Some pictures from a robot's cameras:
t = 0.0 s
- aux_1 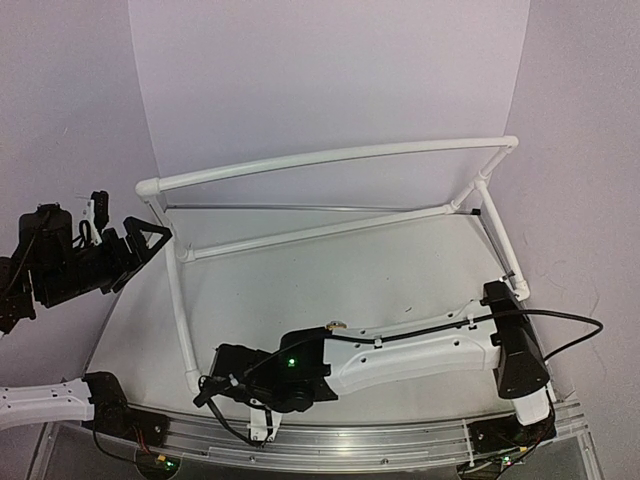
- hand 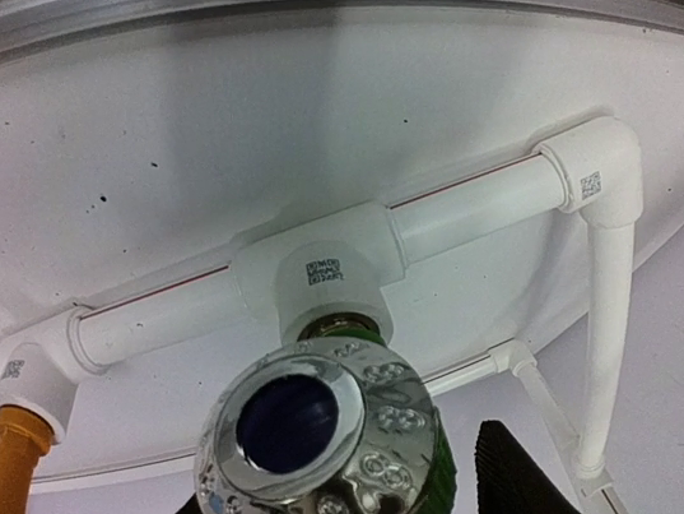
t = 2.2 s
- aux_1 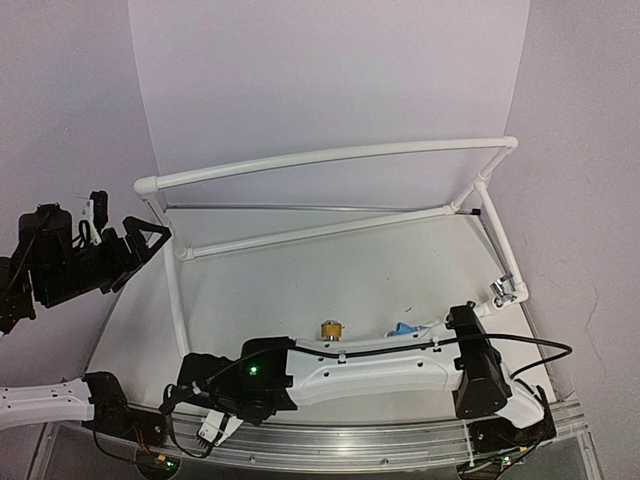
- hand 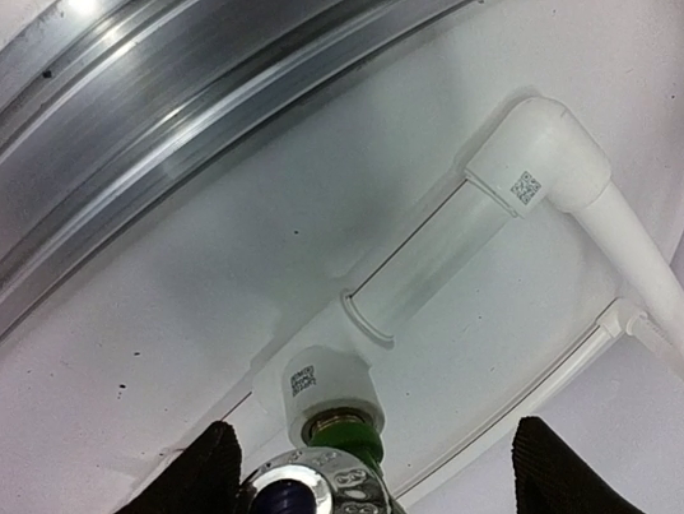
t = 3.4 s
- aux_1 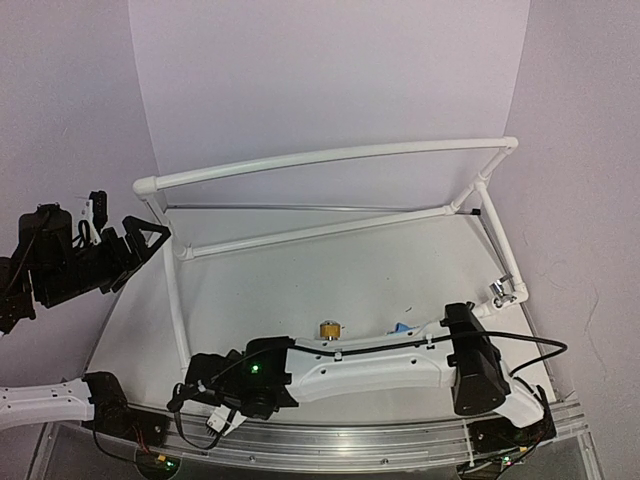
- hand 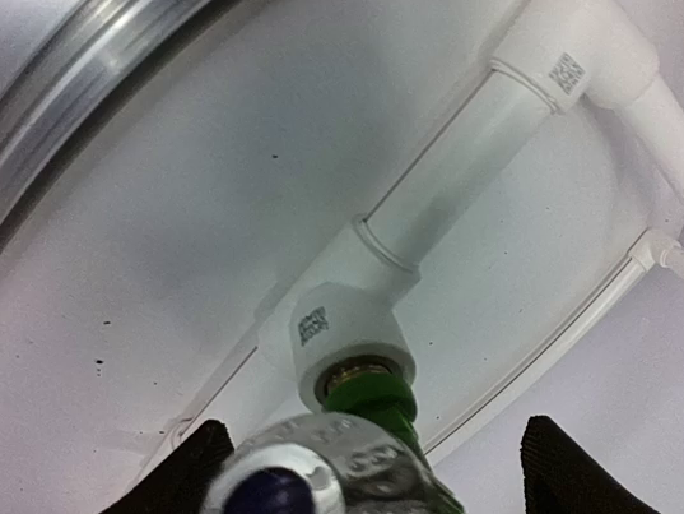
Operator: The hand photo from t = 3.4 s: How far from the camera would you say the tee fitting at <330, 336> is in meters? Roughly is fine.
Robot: about 0.13 metres
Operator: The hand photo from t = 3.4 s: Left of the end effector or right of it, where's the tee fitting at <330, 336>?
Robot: left
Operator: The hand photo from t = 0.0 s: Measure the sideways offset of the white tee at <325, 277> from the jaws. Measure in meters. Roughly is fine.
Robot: left 0.02 metres
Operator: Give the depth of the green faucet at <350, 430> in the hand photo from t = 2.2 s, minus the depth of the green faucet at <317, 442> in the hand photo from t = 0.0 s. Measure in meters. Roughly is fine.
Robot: 0.07 metres
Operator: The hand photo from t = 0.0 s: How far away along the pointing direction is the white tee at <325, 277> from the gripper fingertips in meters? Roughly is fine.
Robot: about 0.07 metres
